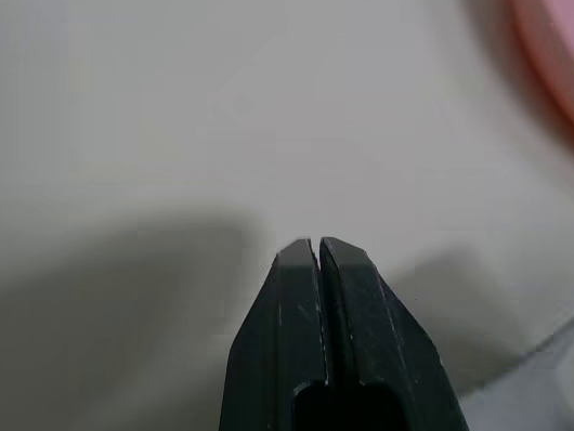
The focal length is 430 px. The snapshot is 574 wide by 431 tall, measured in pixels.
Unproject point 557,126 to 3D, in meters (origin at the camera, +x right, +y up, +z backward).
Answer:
(0.125, 0.041, -0.199)

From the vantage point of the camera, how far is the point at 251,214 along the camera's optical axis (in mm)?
117

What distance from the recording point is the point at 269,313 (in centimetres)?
7.0

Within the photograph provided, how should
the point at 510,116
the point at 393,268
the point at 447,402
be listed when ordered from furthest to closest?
1. the point at 510,116
2. the point at 393,268
3. the point at 447,402

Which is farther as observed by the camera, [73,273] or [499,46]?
[499,46]

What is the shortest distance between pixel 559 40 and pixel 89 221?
18.5 centimetres

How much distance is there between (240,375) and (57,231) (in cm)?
6.1

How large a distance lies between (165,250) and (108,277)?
0.014 meters

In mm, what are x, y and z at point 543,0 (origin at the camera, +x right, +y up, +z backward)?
(106, 89, -177)

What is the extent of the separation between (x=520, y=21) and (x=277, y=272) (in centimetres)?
17.5

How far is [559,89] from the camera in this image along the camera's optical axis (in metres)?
0.177

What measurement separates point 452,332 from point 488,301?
0.021 m

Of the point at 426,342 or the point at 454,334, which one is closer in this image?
the point at 426,342

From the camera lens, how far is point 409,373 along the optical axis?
6.0 centimetres

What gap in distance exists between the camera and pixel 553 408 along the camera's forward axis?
0.448ft

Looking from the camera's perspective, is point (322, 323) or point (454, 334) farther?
point (454, 334)

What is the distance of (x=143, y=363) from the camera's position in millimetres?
90

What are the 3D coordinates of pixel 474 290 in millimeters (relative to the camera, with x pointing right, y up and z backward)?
(61, -25, -140)

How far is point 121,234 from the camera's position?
3.99 inches

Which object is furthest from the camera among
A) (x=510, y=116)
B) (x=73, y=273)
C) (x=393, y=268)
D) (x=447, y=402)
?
(x=510, y=116)

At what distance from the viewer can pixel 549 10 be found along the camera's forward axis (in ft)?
0.571

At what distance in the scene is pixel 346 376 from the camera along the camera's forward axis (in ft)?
0.202
